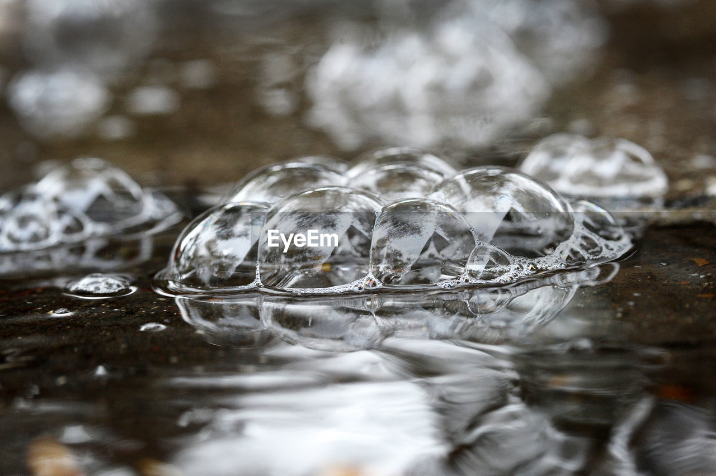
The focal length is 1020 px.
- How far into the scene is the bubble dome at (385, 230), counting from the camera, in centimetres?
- ~17.9cm.
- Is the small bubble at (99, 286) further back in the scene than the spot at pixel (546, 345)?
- Yep.
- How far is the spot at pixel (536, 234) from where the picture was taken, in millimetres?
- ~182mm.
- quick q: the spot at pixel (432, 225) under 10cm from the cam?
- Nope.
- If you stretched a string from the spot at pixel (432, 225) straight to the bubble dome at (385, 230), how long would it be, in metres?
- ~0.008m.
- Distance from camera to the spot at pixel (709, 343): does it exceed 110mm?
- Yep.
